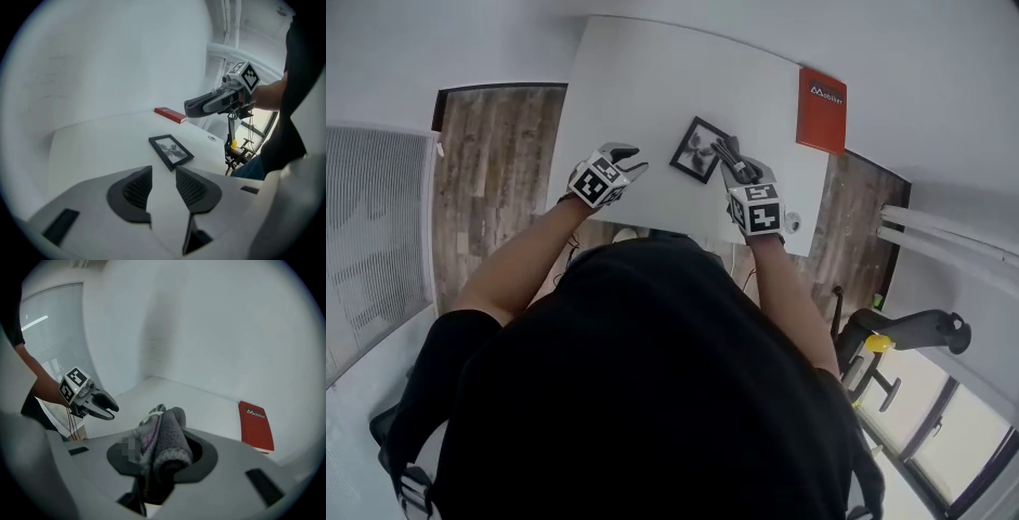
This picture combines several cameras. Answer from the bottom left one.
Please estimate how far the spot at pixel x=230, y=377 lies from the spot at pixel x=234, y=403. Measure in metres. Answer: 0.15 m.
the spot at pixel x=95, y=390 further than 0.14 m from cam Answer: Yep.
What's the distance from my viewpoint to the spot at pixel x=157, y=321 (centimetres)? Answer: 40 cm.
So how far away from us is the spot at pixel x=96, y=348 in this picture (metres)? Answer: 0.84 m.
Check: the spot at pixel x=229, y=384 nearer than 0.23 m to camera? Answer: Nope.
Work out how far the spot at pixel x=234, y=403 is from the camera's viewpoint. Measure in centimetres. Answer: 33 cm.
